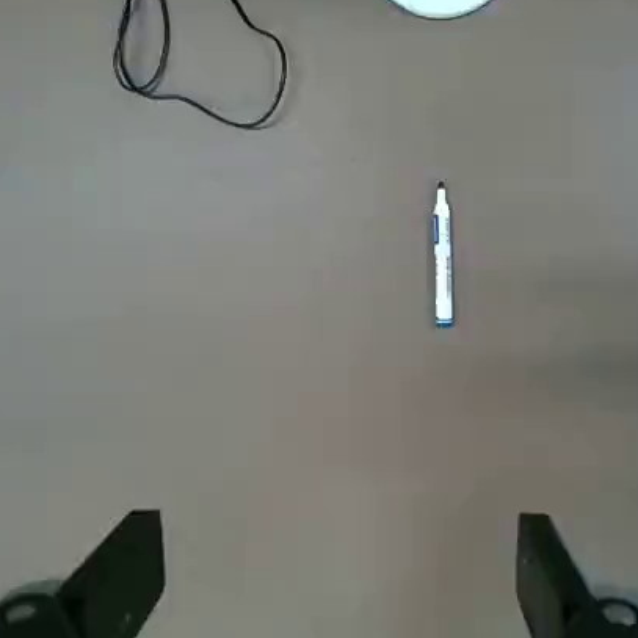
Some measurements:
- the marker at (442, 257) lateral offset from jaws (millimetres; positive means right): 64
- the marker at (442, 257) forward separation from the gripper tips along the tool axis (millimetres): 433
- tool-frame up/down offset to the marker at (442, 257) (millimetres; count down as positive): -60
